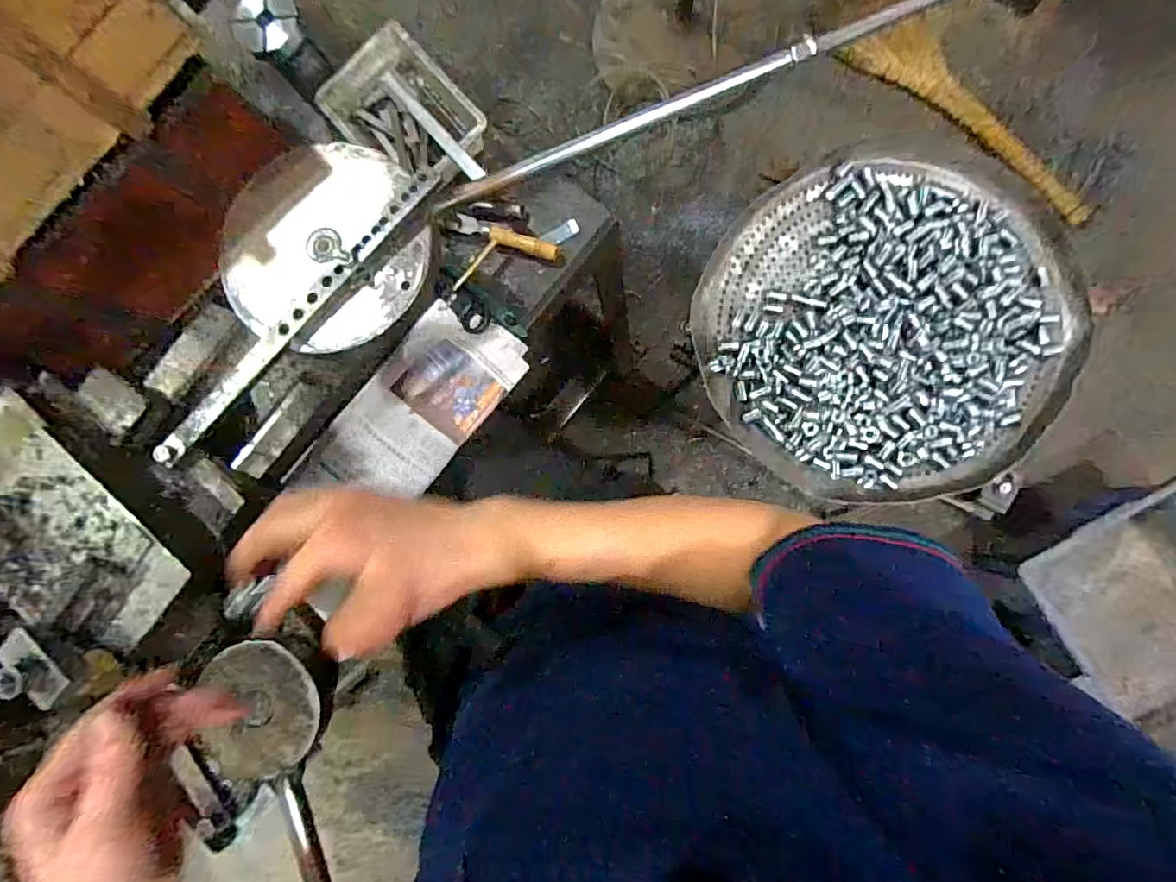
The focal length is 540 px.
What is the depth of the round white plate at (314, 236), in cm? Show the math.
Opposite edges: (221, 248), (431, 248)
Physical size ≈ 18.3 cm
Apparent size = 431 − 221 = 210 px
Depth = focal length × physical size ÷ apparent size = 540 × 18.3 ÷ 210 = 47.1 cm
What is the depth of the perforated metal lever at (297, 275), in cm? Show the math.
Opposite edges: (402, 167), (152, 455)
Physical size ≈ 32.3 cm
Apparent size = √((402 − 152)² + (455 − 167)²) = 381 px
Depth = focal length × physical size ÷ apparent size = 540 × 32.3 ÷ 381 = 45.8 cm
